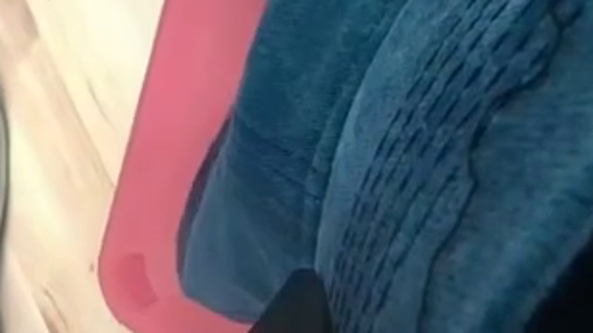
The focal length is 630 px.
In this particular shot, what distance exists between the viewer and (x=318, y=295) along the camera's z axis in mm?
92

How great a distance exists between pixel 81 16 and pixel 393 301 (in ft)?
0.911

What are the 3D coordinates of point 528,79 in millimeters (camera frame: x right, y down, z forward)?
(26, -10, 72)

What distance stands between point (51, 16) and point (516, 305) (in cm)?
31.2

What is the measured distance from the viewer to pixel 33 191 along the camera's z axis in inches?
13.25

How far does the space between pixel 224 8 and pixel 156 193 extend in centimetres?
9.1

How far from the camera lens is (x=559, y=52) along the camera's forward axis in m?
0.070

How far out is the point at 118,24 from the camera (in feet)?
0.977

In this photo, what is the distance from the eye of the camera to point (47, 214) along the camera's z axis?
1.087 feet

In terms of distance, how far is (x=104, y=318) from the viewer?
31.4 cm

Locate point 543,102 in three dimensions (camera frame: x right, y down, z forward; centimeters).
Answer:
(2.7, -0.7, 6.9)

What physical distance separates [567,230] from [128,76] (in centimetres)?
26.3

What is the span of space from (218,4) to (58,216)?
0.147m

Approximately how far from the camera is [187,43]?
10.93 inches

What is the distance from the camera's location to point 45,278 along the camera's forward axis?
335 millimetres

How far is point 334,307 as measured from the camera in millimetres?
89

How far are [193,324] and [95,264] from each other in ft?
0.223

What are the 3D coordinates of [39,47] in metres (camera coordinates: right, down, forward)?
(-0.137, -0.063, 0.327)
